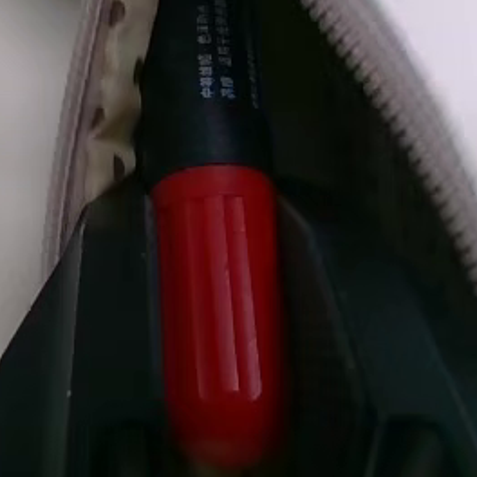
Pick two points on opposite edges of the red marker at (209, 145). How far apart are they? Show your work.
Real size: about 1.6 cm
Endpoints: (139, 152), (267, 141)
Apparent size = sqrt((267 - 139)^2 + (152 - 141)^2) = 128 px
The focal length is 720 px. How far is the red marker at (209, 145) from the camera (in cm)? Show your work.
Distance = focal length * real size / apparent size = 720 * 1.6 / 128 = 9.0 cm
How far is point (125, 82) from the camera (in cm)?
9.1
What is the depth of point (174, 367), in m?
0.07
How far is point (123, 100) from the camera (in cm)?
9.1
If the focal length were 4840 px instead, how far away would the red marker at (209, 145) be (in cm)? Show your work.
Distance = focal length * real size / apparent size = 4840 * 1.6 / 128 = 60.5 cm
